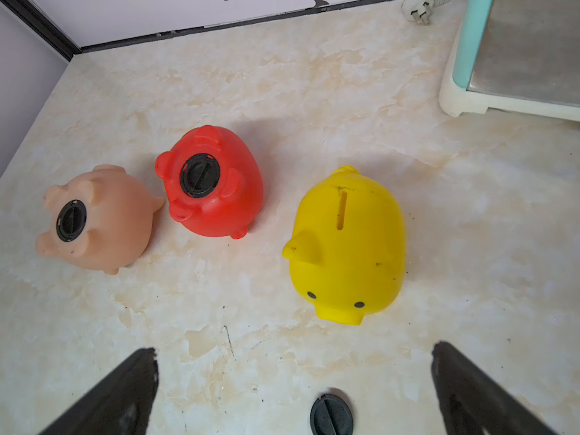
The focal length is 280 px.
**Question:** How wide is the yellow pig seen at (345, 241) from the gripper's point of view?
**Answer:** 10.3cm.

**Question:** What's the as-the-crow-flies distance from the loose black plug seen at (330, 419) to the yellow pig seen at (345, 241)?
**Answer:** 15.8cm.

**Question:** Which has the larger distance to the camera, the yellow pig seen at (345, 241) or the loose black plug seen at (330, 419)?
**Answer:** The loose black plug.

